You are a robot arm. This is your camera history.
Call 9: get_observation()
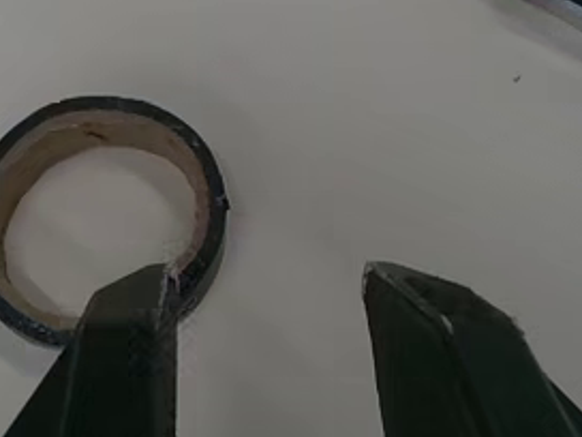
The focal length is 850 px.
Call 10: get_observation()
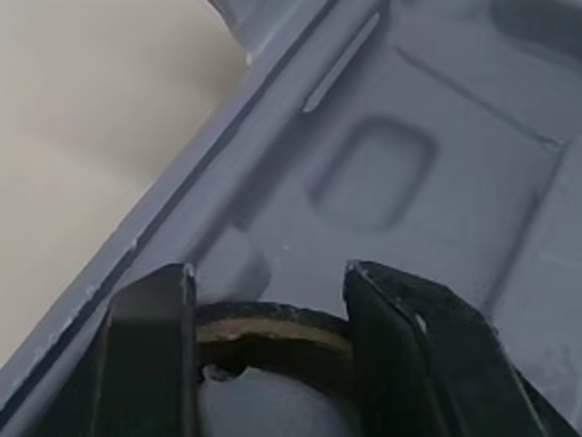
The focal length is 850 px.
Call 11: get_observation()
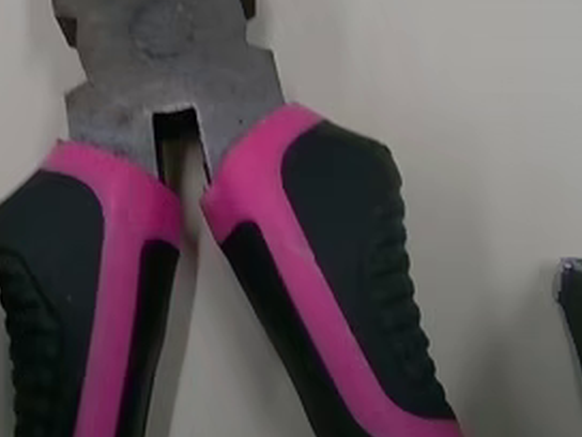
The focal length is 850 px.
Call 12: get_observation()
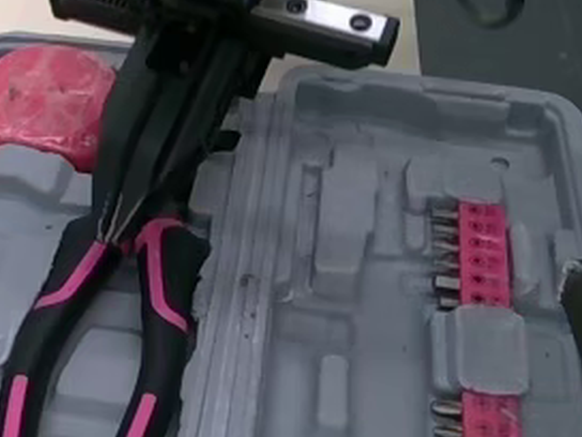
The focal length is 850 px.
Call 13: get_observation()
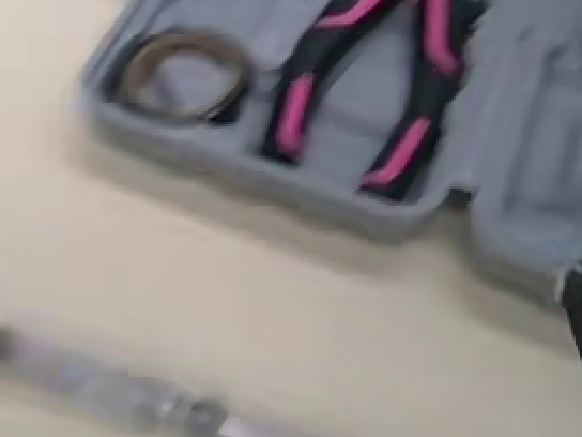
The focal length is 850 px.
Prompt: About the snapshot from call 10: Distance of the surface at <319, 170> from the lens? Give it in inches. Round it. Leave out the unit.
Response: 5

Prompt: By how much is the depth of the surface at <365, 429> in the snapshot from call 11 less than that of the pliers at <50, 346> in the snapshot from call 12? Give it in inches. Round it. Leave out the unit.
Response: 7

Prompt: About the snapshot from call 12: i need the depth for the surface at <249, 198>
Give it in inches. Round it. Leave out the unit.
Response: 12

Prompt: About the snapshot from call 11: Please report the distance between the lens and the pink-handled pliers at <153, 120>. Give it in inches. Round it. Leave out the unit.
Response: 4

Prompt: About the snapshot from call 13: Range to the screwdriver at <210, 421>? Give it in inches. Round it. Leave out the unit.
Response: 9

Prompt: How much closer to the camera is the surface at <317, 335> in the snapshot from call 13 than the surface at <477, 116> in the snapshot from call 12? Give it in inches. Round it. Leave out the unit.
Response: 4

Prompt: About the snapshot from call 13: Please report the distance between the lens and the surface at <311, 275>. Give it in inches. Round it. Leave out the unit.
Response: 10

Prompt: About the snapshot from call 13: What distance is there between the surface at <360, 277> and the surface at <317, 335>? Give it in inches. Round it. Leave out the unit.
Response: 1

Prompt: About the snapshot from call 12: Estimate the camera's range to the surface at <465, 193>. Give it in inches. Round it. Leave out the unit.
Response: 12

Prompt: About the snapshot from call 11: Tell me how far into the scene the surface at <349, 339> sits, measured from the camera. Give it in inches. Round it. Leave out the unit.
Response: 3

